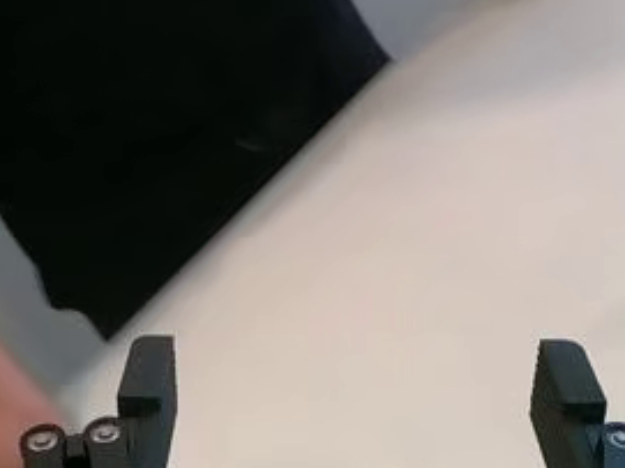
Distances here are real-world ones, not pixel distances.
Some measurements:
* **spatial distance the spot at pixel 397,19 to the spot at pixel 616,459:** 1481 mm
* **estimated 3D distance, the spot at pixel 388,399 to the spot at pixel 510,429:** 79 mm
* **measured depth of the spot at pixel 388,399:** 430 mm
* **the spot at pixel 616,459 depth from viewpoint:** 156 mm
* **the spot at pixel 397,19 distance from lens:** 1574 mm
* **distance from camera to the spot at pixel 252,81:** 727 mm
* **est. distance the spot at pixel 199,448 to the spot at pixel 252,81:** 336 mm
